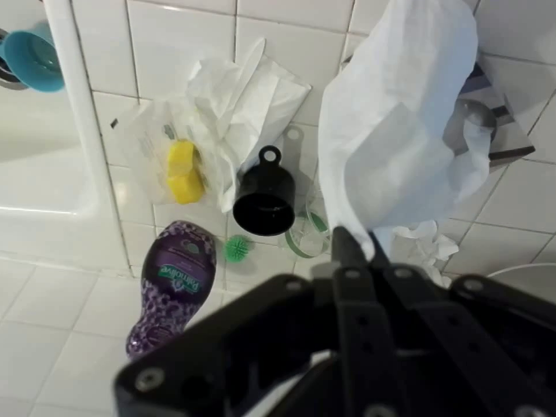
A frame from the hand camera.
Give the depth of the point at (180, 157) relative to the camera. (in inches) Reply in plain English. In camera coordinates, the point at (180, 157) has a depth of 20.5 inches.
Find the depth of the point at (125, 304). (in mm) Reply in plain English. The camera sees the point at (125, 304) at a depth of 725 millimeters.
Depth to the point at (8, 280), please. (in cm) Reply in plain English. The point at (8, 280) has a depth from the camera of 73.6 centimeters.
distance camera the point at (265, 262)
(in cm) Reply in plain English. Along the camera's viewing axis, the point at (265, 262) is 69.0 centimeters out.
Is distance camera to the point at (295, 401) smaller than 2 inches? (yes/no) no
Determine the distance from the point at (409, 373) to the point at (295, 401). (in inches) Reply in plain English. The segment joining the point at (409, 373) and the point at (295, 401) has a length of 1.0 inches.
